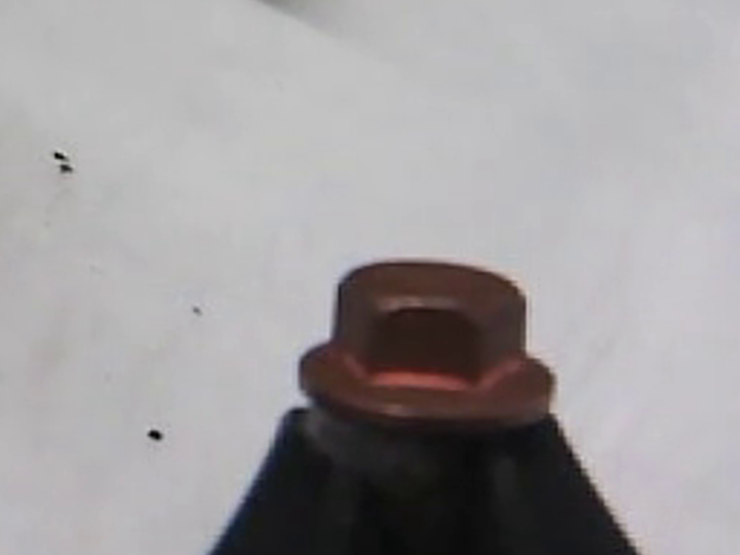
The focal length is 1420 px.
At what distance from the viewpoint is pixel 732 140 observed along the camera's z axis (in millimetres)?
570

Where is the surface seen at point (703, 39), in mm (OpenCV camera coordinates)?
(144, -102, 596)

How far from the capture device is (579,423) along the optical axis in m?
0.489

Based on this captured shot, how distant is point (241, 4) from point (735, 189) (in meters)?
0.210

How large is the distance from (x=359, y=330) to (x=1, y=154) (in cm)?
41.6

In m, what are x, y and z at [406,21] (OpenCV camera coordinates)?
(0.015, -0.104, 0.568)

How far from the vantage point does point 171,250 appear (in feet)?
1.610

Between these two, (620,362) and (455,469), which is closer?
(455,469)

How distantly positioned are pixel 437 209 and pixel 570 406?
0.086 m

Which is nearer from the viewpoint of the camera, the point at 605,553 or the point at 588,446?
the point at 605,553

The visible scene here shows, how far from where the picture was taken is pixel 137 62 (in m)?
0.529

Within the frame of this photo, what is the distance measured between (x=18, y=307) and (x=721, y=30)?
12.57 inches

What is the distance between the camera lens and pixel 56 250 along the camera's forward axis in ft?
1.582

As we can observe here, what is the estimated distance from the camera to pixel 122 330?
1.550 ft

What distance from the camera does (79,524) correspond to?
437mm

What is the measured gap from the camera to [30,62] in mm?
519

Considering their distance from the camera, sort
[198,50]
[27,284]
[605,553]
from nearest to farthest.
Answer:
[605,553], [27,284], [198,50]

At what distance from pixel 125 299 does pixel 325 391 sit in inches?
15.16

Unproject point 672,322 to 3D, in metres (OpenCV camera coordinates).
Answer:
(0.110, 0.016, 0.517)

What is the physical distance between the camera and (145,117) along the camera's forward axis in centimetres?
51.8

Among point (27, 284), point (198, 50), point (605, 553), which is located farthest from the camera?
point (198, 50)

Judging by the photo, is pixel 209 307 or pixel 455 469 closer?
pixel 455 469
